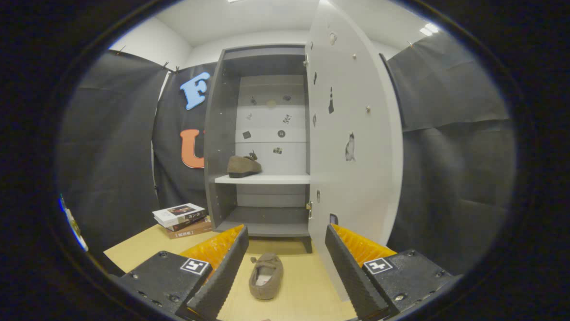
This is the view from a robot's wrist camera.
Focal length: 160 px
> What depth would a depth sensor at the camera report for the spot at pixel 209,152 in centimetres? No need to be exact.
49
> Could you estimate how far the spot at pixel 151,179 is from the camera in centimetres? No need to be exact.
87
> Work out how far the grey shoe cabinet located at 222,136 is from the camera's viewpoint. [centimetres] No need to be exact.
60
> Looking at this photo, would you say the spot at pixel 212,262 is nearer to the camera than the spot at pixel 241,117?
yes
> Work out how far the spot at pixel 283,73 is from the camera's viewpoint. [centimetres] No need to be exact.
74
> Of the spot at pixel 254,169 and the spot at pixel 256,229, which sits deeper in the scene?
spot at pixel 254,169
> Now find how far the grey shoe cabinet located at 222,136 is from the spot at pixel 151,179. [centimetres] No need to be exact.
85
